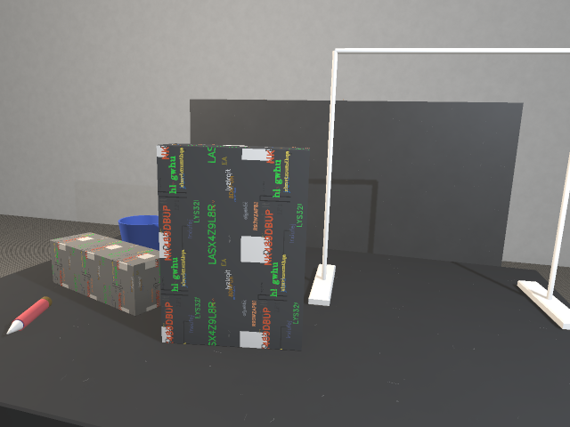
> Determine whether the box located at 232,244 is positioned at a distance of less than 200 millimeters from the camera.
no
> I'd like the distance from the camera to the marker located at 29,315.
From the viewpoint of this photo, the marker located at 29,315 is 508 millimeters away.
> The spot at 207,213 vs the spot at 321,159: is the first one farther from the camera?
no
> which is deeper the spot at 85,258 or the spot at 195,306
Of the spot at 85,258 and the spot at 195,306, the more distant from the viewpoint is the spot at 85,258.
> What distance is the spot at 120,221 from the camera at?
The spot at 120,221 lies at roughly 716 millimeters from the camera.
> Estimate how far from the lens the spot at 352,241 is.
From where the picture was taken, the spot at 352,241 is about 1176 millimeters away.
